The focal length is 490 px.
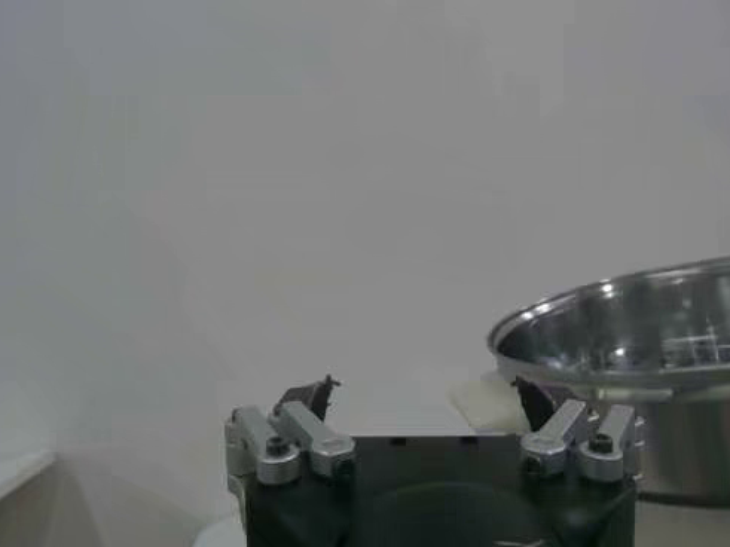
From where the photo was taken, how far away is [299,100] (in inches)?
24.67

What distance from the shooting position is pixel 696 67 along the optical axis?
620 millimetres

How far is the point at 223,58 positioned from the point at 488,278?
43.9cm

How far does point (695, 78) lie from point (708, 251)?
0.775 ft

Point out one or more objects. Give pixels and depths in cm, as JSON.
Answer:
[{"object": "steamer", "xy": [696, 321], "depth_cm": 44.4}]

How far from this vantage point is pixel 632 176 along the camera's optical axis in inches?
25.00

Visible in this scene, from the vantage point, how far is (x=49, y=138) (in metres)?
0.626

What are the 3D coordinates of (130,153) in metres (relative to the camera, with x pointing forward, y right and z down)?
(0.631, -0.292, -0.149)

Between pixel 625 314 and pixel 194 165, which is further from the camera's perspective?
pixel 194 165

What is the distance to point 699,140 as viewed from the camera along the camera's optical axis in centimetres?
63.0

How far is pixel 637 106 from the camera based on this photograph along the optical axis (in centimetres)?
62.6

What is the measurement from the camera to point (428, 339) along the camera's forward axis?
666 mm

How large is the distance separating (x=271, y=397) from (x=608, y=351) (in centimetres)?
43.3

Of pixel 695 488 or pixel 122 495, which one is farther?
pixel 122 495

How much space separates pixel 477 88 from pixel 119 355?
23.02 inches

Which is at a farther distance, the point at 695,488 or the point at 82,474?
the point at 82,474

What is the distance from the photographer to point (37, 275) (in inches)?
25.48

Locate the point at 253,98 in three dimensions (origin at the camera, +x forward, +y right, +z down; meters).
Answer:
(0.625, -0.139, -0.219)
